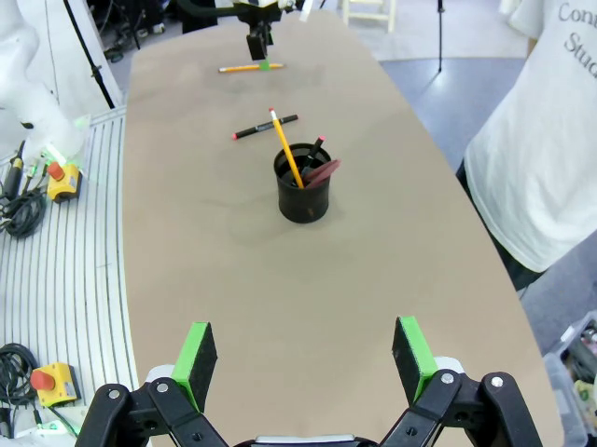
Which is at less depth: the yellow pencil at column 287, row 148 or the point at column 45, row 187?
the yellow pencil at column 287, row 148

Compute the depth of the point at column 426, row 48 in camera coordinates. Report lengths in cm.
roughly 231.1 centimeters

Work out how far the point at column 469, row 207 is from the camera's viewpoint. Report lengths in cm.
roughly 54.8 centimeters

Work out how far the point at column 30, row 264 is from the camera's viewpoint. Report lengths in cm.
roughly 65.4 centimeters

